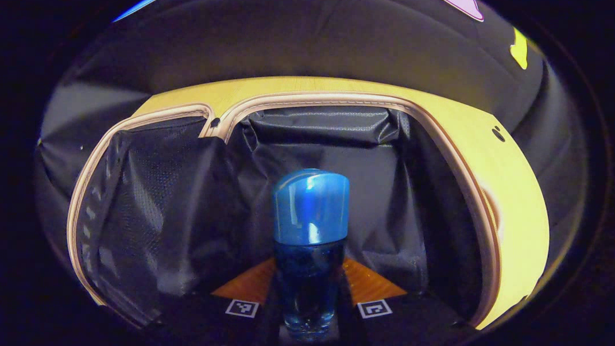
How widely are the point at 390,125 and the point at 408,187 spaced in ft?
0.284

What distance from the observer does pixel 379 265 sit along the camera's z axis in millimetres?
142

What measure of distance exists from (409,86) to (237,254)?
487 mm

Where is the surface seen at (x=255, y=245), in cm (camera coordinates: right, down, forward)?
(-4.5, 7.2, 14.5)

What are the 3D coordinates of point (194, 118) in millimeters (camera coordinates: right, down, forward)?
(-139, -77, 186)

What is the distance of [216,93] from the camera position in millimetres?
318

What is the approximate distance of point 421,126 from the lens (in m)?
0.174

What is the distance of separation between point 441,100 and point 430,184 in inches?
15.16

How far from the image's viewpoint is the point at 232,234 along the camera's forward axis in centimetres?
13.2

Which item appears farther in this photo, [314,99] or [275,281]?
[314,99]

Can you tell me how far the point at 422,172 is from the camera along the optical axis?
6.76 inches

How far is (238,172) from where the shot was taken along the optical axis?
0.559 feet

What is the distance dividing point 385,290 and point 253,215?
132 mm

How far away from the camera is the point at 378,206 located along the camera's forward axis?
17.7 cm

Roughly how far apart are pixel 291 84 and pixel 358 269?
36.5 centimetres

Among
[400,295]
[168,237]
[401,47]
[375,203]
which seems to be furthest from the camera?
[401,47]

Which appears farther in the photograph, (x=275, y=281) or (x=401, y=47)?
(x=401, y=47)

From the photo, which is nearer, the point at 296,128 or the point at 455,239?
the point at 455,239

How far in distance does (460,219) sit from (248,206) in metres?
0.198

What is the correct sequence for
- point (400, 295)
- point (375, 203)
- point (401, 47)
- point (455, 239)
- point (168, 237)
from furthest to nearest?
point (401, 47) → point (375, 203) → point (455, 239) → point (168, 237) → point (400, 295)

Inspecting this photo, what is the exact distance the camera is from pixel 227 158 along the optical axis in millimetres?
154

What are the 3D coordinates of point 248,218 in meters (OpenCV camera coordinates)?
(-0.055, 0.048, 0.161)

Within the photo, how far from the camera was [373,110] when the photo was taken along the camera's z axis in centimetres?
19.2
